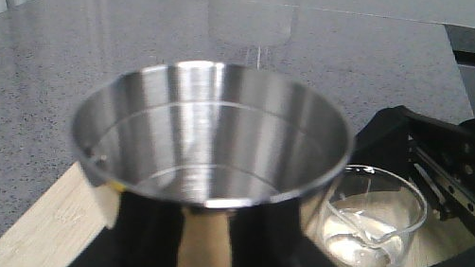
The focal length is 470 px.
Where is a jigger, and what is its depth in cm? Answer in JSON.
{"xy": [202, 155], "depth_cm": 10.6}
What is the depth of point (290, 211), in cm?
6.2
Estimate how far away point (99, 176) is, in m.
0.062
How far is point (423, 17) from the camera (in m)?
0.737
